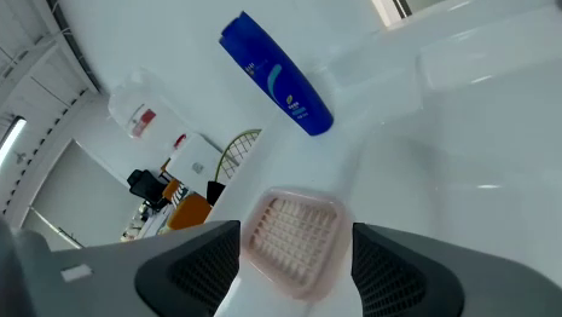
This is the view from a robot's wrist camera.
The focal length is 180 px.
Based on the photo, the length of the bottle is estimated at eighteen centimetres.
Out of the dish and the bottle, the one further from the camera is the bottle.
